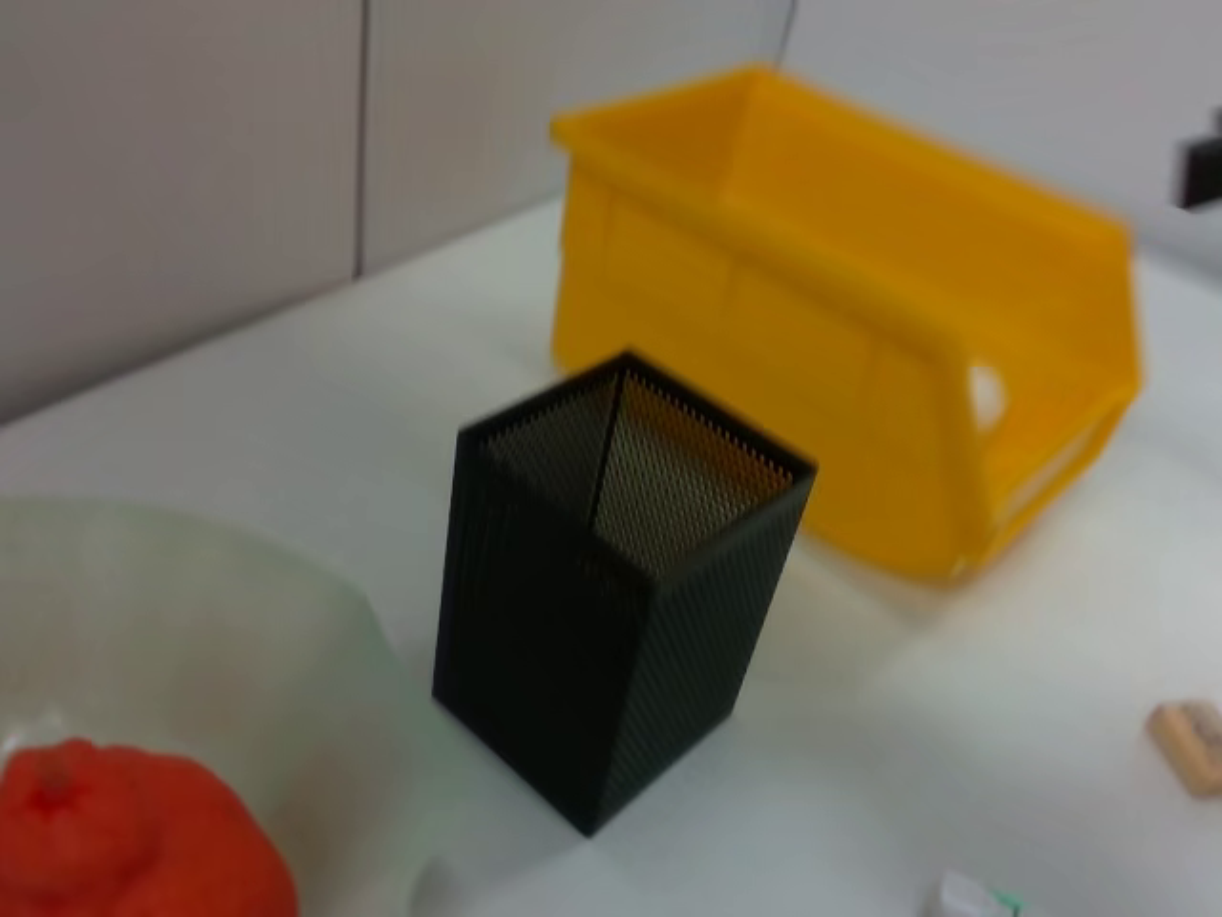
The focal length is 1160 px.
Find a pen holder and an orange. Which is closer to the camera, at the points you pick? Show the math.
Pen holder: pixel (611, 583), depth ≈ 28.6 cm
Orange: pixel (132, 843), depth ≈ 24.5 cm
Depths: 24.5 < 28.6
Closer to the camera: orange
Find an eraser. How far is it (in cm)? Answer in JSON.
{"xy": [1196, 744], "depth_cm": 39.1}
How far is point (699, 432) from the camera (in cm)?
34.3
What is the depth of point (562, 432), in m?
0.342
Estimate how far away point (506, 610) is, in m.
0.320
